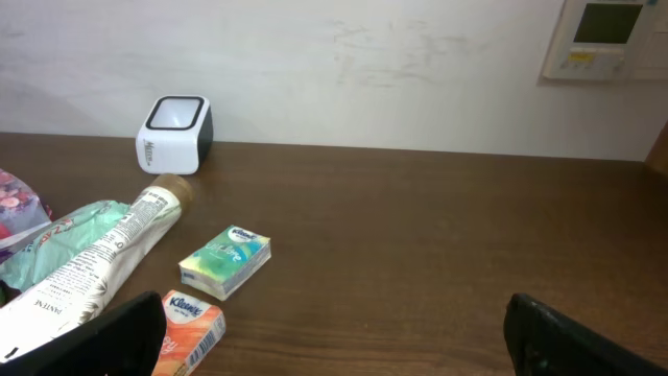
Prompt: Which side of the white tube is the green tissue pack at (x=216, y=269) not on, left or right?
Response: left

Prompt: Suppose the picture is rotated 360 degrees. Which side of the gripper would the orange pack at (x=195, y=319) then be on, left or right?
Response: left

Prompt: A vertical partition drawn in the image halfway between the white tube and the orange pack at (x=195, y=319) splits the picture in two. Which part holds the orange pack at (x=195, y=319): left or right?
Response: right

Prompt: From the camera's view, is it false that the green tissue pack at (x=216, y=269) is to the right of the gripper?
Response: yes

